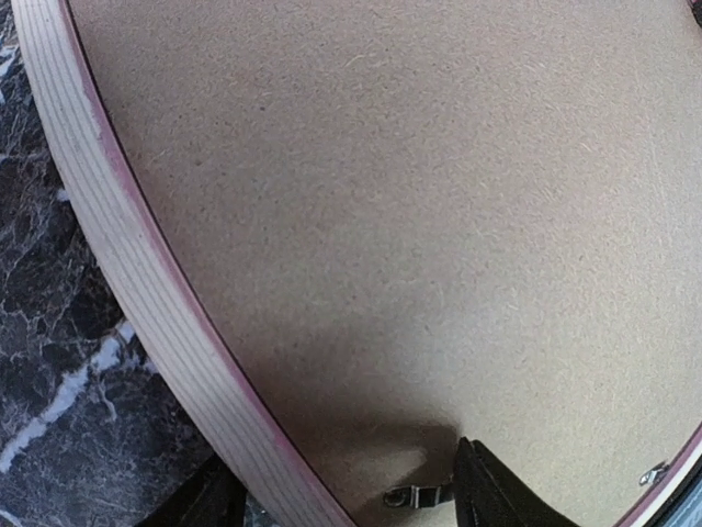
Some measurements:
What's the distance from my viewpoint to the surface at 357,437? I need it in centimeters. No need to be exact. 9 cm, roughly.
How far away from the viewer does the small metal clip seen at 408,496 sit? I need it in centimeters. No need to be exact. Looks like 10 cm.
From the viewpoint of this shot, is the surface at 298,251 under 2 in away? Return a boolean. false
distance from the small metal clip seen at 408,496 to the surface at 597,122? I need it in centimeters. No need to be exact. Approximately 14 cm.
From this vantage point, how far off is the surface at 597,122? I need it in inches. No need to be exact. It's 4 in away.
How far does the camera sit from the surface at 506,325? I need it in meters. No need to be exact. Around 0.10 m.
